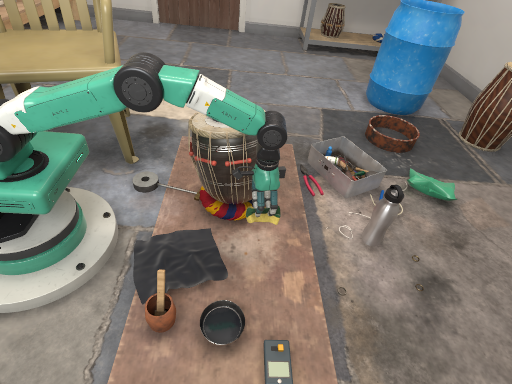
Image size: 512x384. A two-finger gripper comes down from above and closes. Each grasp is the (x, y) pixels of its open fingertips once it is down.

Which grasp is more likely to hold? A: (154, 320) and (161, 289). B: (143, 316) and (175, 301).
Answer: B

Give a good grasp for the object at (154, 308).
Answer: [[141, 309], [175, 298]]

